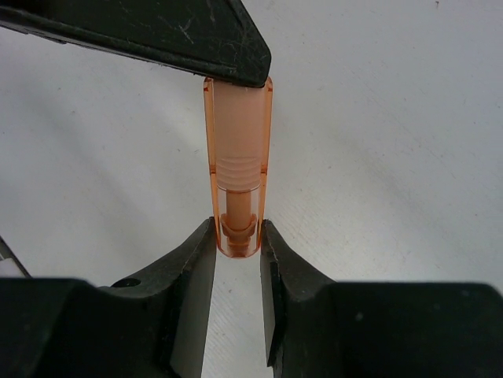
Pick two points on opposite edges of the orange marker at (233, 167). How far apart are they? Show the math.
True size ≈ 2.4 cm
Edge pixels: (210, 167), (266, 167)
Apparent size = 266 − 210 = 56 px
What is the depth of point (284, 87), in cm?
33.6
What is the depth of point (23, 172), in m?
0.319
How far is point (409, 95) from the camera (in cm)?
33.4
